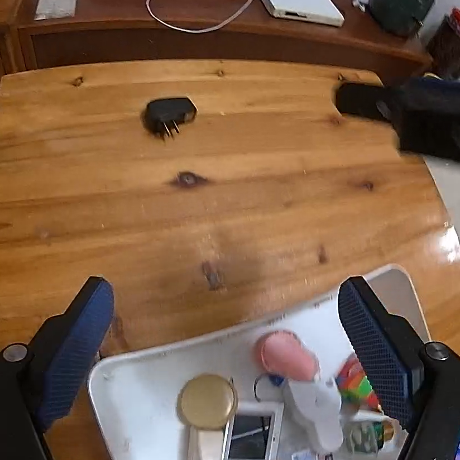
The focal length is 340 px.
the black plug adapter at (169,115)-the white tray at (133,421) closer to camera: The white tray
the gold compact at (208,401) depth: 25.5 centimeters
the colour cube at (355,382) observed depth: 28.0 centimeters
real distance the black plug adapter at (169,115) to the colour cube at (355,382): 35.0 centimeters
